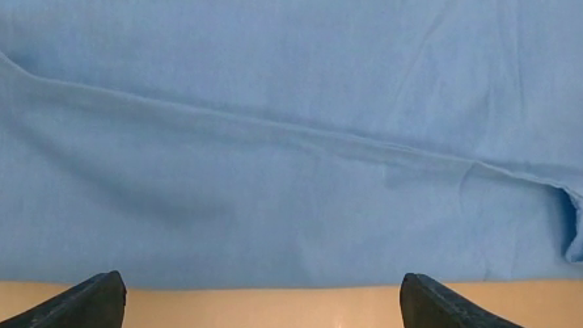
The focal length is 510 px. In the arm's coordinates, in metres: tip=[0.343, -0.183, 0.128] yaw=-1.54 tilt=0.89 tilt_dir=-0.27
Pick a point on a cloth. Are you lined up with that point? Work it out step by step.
Cloth: at (186, 96)
Where the gripper would land, going straight down: (194, 250)
Error right in the image ≈ -0.004 m
Error up in the image ≈ 0.074 m
Image right, in the arm's axes = (cos(yaw), sin(yaw)) = (cos(-1.54), sin(-1.54)) = (0.031, -1.000)
Image up, in the arm's axes = (-sin(yaw), cos(yaw)) = (1.000, 0.031)
Move = error right * image right + error up * image up = -0.004 * (0.031, -1.000) + 0.074 * (1.000, 0.031) = (0.074, 0.006) m
Target = tip + move = (0.343, -0.183) + (0.074, 0.006) = (0.417, -0.177) m
Length of the move = sqrt(0.074^2 + 0.006^2) = 0.074 m
Lined up (within 0.02 m)? 0.074 >= 0.02, so no
